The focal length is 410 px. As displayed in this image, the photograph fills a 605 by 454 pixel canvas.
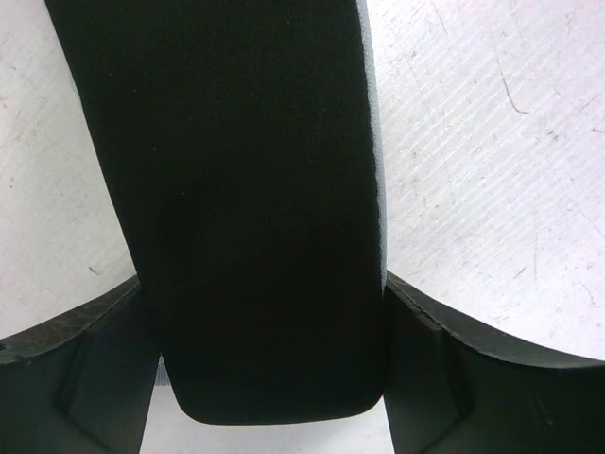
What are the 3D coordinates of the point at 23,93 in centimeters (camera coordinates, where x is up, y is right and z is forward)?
(4.4, -9.2, 12.8)

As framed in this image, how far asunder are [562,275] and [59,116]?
21.4 centimetres

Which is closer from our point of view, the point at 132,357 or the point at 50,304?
the point at 132,357

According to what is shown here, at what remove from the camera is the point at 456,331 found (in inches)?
3.50

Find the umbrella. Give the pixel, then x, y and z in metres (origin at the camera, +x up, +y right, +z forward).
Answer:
(255, 189), at (0.009, -0.012, 0.102)

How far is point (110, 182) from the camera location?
0.327 feet

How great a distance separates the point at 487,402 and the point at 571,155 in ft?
0.448

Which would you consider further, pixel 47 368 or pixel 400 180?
pixel 400 180

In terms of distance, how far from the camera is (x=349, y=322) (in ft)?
0.391

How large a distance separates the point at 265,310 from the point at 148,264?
0.113 feet

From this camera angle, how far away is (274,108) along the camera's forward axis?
9.5 centimetres

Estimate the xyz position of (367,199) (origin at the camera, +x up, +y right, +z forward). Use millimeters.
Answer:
(7, 16, 106)

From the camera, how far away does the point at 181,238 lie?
106 millimetres

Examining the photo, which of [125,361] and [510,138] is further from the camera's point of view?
[510,138]

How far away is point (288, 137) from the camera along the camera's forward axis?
9.8 centimetres

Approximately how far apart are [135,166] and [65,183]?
62mm

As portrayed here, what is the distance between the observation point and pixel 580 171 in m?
0.171

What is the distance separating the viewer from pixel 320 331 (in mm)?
119
